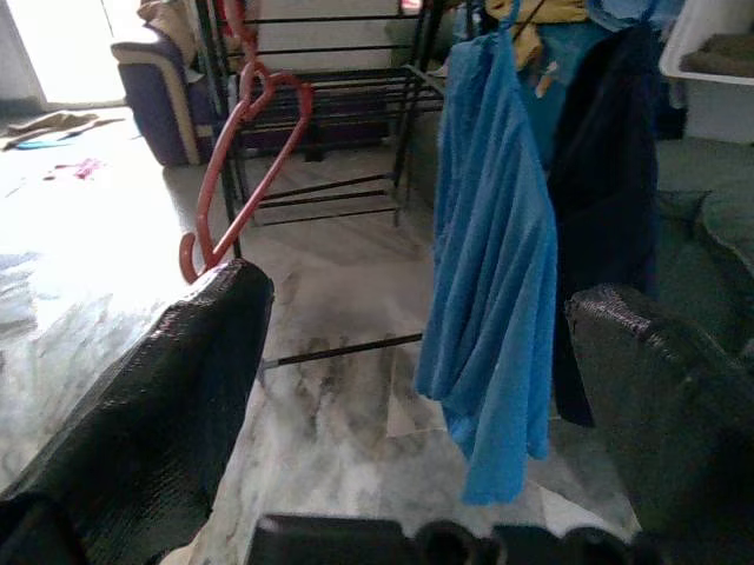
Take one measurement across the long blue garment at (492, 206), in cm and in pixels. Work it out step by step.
Actual size ≈ 50.2 cm
Edge pixels: (477, 503), (501, 32)
Size in pixels = √((501 − 477)² + (503 − 32)²) = 472 px
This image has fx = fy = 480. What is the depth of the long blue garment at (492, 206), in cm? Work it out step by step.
Distance from the camera = focal length × actual size ÷ size in pixels = 480 × 50.2 ÷ 472 = 51.1 cm
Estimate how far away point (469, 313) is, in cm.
56.5
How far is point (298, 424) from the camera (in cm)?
94.0
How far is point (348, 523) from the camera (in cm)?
5.0
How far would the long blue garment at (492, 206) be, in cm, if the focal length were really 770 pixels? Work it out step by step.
Distance from the camera = focal length × actual size ÷ size in pixels = 770 × 50.2 ÷ 472 = 81.9 cm
